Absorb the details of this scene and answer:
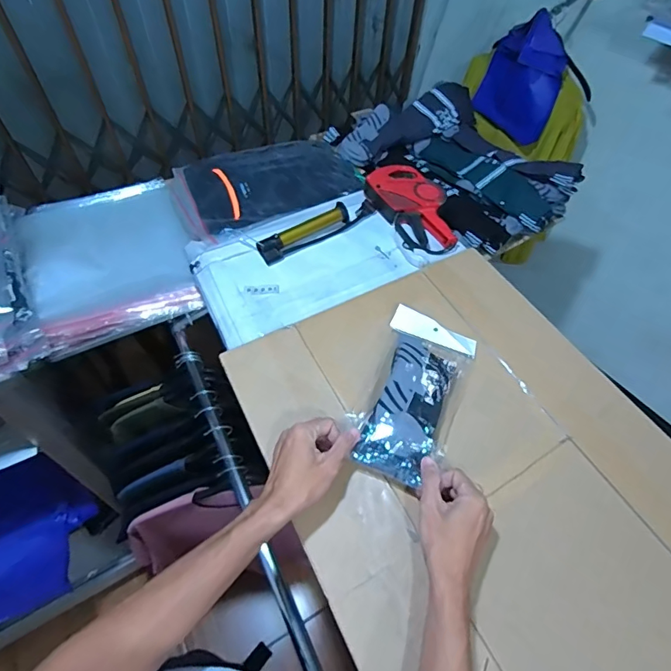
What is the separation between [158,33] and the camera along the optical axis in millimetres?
1530

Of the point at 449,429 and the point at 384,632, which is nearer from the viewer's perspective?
the point at 384,632

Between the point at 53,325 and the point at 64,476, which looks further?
the point at 64,476

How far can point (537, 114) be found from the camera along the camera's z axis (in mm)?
1282

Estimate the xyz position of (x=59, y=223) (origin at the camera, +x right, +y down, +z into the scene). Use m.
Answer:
(-0.589, -0.245, 0.963)

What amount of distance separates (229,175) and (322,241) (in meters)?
0.290

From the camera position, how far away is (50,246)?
35.89 inches

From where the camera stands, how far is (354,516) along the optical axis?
589 millimetres

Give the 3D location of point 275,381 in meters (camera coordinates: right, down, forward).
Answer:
(-0.086, 0.063, 0.676)

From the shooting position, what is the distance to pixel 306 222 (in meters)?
0.849

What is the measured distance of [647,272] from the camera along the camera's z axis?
1.527 meters

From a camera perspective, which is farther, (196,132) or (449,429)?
(196,132)

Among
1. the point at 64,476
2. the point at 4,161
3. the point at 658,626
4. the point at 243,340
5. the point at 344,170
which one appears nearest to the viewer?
the point at 658,626

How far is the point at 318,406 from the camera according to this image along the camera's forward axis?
0.656m

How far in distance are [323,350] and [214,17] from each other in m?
1.467

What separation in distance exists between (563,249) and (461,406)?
1.314m

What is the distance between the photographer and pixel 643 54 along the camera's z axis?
4.019ft

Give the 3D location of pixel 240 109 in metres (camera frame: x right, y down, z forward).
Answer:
(-0.404, -0.964, 1.832)

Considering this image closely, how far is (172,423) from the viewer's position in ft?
3.071

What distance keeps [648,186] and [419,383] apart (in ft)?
4.261

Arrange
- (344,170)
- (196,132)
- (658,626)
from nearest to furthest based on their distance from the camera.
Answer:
1. (658,626)
2. (344,170)
3. (196,132)

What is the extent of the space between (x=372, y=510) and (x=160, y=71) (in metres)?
1.742

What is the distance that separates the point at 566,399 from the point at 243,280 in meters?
0.564
